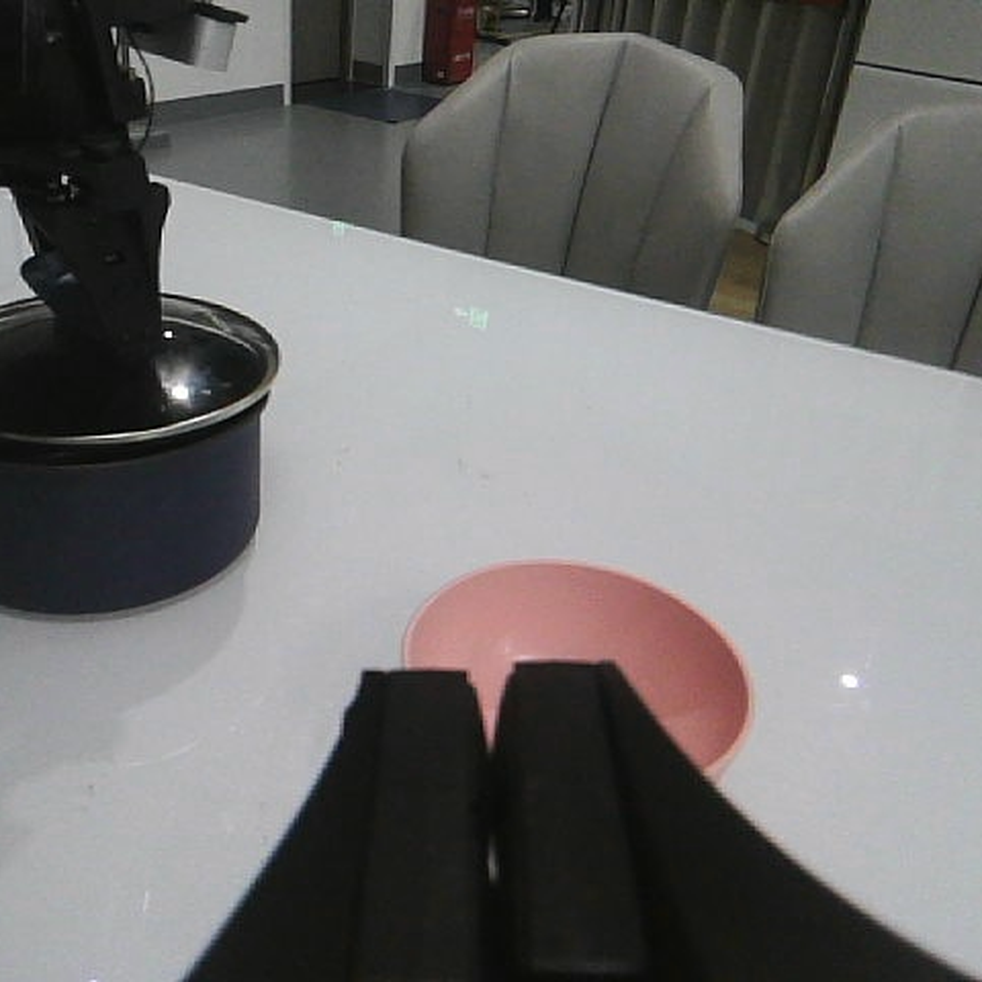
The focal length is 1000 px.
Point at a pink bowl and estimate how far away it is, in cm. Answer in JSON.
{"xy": [551, 608], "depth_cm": 44.9}
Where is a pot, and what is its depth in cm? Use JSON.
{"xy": [84, 481], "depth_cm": 43.2}
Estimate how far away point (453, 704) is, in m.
0.101
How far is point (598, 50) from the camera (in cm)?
140.3
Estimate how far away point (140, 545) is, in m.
0.461
